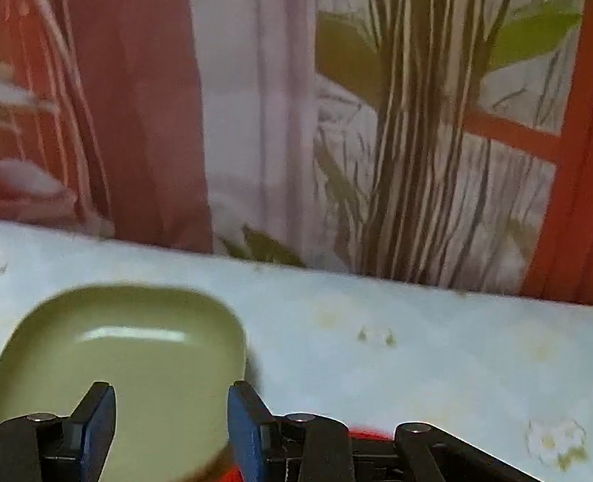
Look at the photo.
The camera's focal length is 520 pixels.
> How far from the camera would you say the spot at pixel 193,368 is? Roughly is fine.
Approximately 12 in.
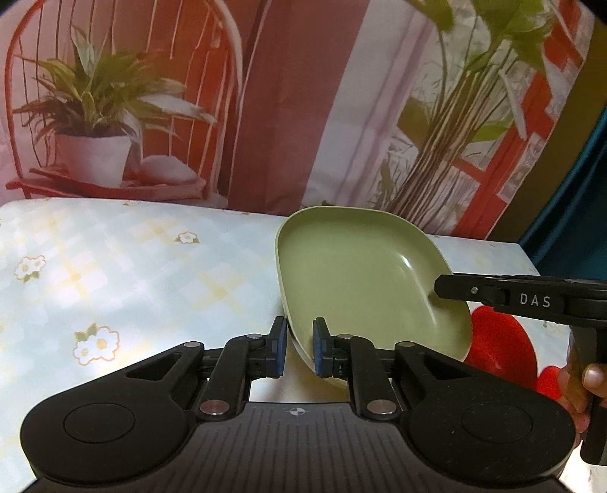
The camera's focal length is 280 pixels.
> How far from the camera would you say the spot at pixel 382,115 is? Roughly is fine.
Approximately 13 in.
